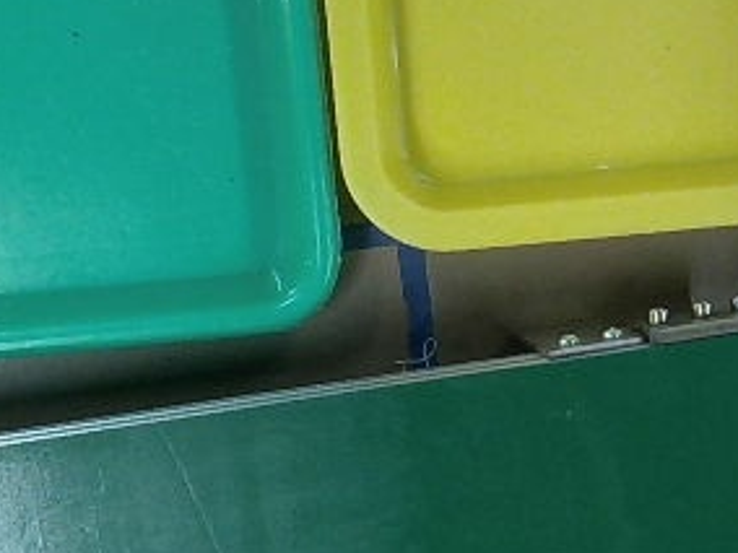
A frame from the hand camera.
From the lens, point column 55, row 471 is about 39.0 centimeters away.
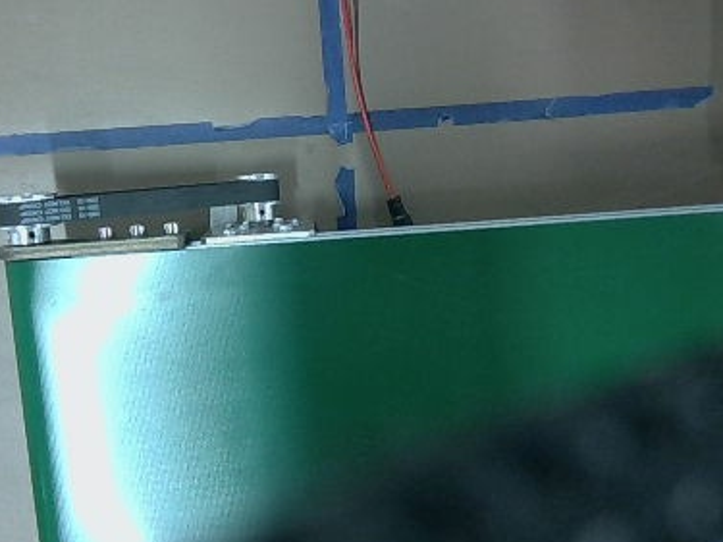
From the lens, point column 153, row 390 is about 38.5 centimeters away.
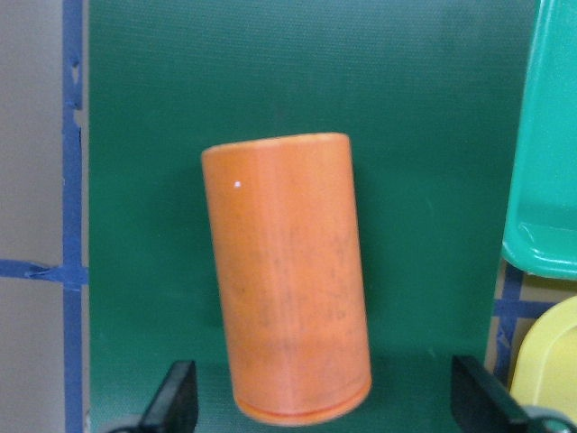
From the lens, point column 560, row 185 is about 21.5 centimeters away.
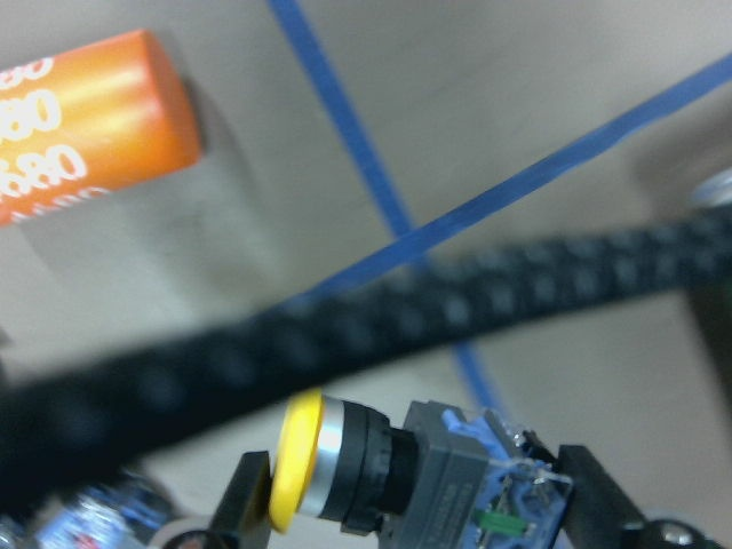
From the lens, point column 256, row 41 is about 20.2 centimeters away.
